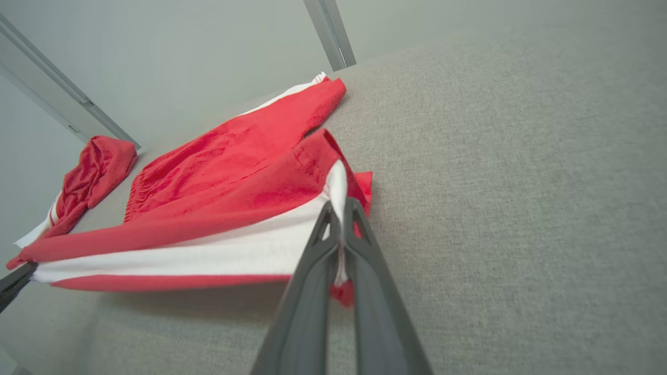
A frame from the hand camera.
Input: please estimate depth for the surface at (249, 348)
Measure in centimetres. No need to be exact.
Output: The depth is 17 cm.
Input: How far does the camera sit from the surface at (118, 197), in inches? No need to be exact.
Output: I'd estimate 17 in.
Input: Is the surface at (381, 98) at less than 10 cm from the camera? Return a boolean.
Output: false
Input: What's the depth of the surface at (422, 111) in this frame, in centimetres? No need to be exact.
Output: Approximately 24 cm.
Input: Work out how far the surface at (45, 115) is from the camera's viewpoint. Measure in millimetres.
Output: The depth is 885 mm.
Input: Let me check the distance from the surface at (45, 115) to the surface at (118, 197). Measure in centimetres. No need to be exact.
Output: About 87 cm, straight-line.
